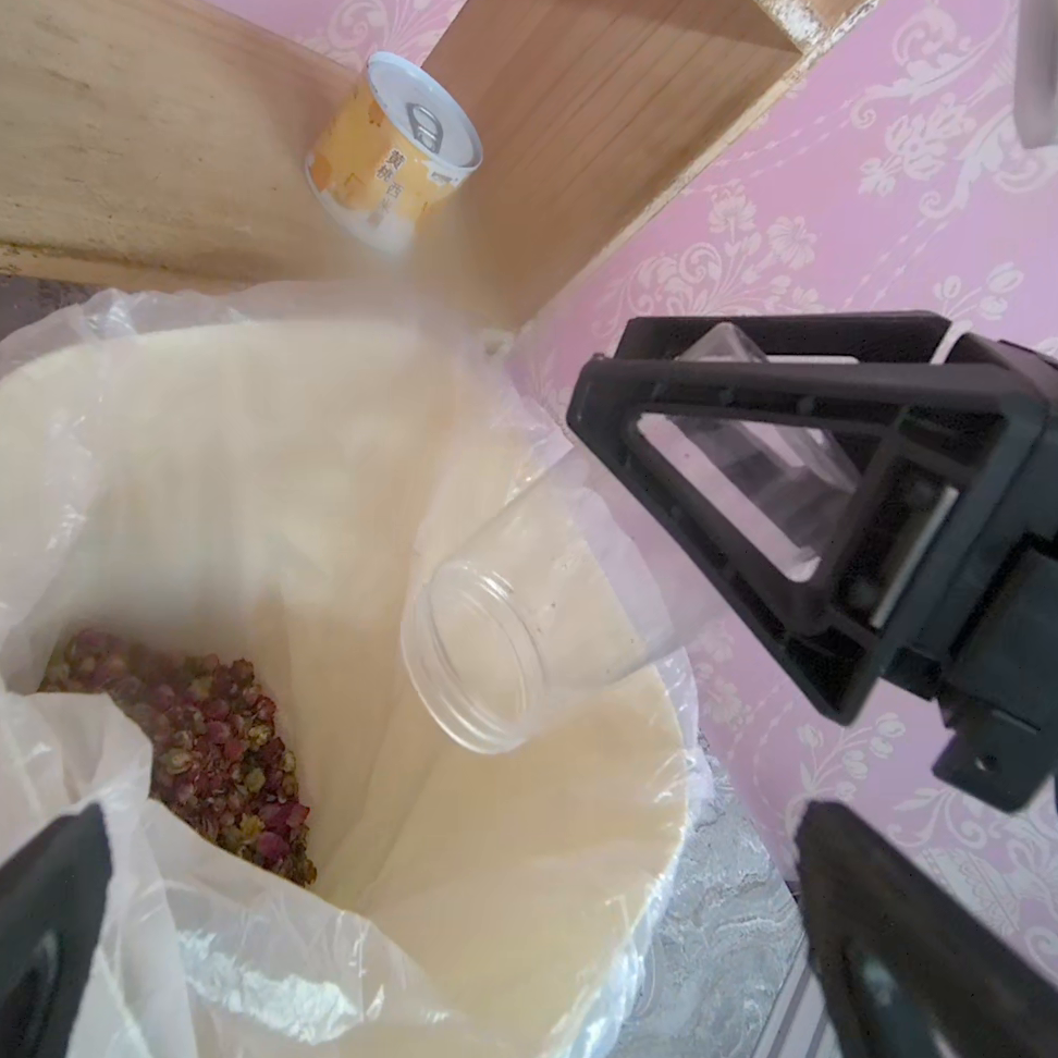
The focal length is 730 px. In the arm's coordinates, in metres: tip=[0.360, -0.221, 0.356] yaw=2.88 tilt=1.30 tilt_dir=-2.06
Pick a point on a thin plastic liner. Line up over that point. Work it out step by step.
Thin plastic liner: pixel (204, 472)
Where the gripper would land: (181, 951)
Offset right in the image ≈ -0.005 m (as if seen from straight overhead; perspective puts the point's pixel right of the landing spot)
Offset up in the image ≈ 0.150 m
Image right, in the arm's axes = (cos(yaw), sin(yaw)) = (cos(2.88), sin(2.88)) = (-0.966, 0.259)
Image up, in the arm's axes = (-sin(yaw), cos(yaw)) = (-0.259, -0.966)
Move = offset right × image right + offset up × image up = -0.005 × (-0.966, 0.259) + 0.150 × (-0.259, -0.966) = (-0.034, -0.146) m
New position = tip + move = (0.360, -0.221) + (-0.034, -0.146) = (0.326, -0.367) m
Distance to move = √((-0.034)² + (-0.146)²) = 0.150 m
Lined up already (within 0.02 m)? 0.150 ≥ 0.02, so no
